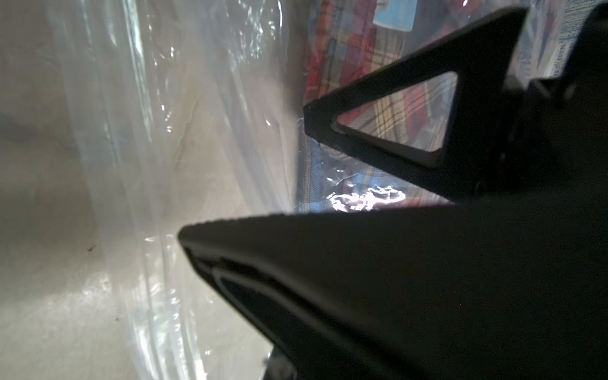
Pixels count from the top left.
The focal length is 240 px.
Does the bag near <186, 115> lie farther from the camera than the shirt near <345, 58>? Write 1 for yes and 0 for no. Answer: 0
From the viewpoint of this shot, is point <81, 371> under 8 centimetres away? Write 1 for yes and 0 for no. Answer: 0
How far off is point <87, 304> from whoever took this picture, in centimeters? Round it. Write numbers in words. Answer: Eleven centimetres
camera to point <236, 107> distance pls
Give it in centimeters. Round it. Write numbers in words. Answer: Thirteen centimetres
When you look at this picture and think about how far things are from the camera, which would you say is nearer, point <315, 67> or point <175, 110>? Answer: Point <175, 110>
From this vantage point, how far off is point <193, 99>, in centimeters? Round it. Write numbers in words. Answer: Twelve centimetres
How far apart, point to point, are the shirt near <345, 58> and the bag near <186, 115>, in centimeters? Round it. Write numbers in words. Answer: Nine centimetres
